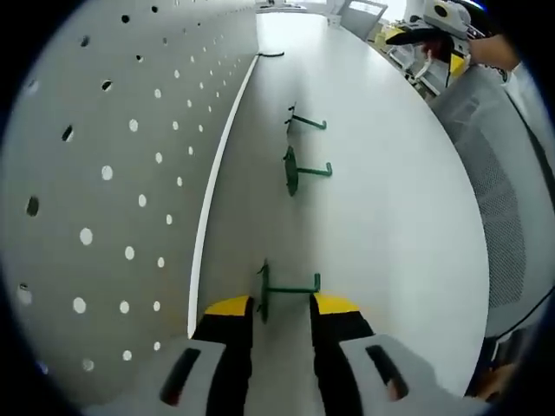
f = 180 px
Operator: What's the distance to the white bench at (390, 199) from the camera position in centimeters? Round it.
Robot: 15 centimetres.
Operator: Which object has the greater depth, the point at (356, 116) or the point at (281, 210)?
Robot: The point at (356, 116).
Operator: From the camera, how far is the point at (180, 335) in centimeters? Round it.
Robot: 9 centimetres.
Operator: Which object has the greater depth, the point at (203, 67) or the point at (154, 345)?
Robot: The point at (203, 67).
Operator: Depth of the point at (268, 272) from the viewer in centimeters? Round it.
Robot: 13 centimetres.
Operator: What's the straight distance from the point at (281, 210) over to the white bench at (390, 199) in centimeters? Round it.
Robot: 10 centimetres.
Operator: Find the distance between the point at (184, 273) and the camera. Measure in centimeters. Round it.
Robot: 11 centimetres.
